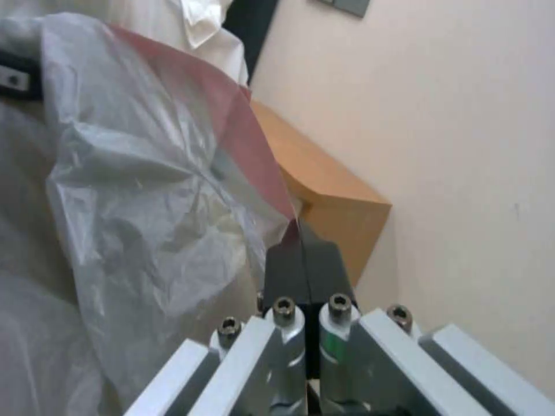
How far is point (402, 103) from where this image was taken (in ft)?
1.88

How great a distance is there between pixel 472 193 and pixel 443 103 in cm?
13.7

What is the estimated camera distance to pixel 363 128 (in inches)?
24.46

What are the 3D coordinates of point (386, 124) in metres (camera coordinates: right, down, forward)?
(0.229, -0.136, 0.592)

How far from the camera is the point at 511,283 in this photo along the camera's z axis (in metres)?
0.47

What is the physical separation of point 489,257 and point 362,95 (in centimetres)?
34.1

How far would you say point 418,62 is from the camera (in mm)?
556

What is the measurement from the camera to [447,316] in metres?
0.52

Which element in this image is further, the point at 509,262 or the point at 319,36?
the point at 319,36

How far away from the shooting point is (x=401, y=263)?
22.45 inches

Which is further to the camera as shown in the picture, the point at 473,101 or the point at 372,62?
the point at 372,62

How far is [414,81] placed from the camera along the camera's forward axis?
22.05 inches

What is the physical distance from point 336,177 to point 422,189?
0.19 m

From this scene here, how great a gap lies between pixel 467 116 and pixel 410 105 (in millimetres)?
102

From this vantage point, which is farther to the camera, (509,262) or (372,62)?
(372,62)

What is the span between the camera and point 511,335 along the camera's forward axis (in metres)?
0.46

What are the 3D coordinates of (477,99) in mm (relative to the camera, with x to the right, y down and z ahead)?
(356, -148, 496)

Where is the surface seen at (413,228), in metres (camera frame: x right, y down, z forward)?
(0.269, 0.027, 0.559)

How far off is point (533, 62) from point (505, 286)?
279 mm

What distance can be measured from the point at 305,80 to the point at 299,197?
0.45 m

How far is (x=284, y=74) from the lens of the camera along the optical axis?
2.469 feet
